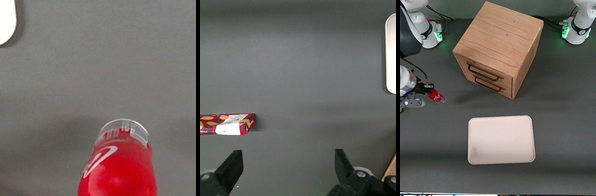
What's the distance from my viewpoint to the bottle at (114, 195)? 17.9cm
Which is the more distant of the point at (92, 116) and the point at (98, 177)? the point at (92, 116)
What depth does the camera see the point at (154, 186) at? 19.9cm
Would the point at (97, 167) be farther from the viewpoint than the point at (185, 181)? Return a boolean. false
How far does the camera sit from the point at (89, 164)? 21.6cm
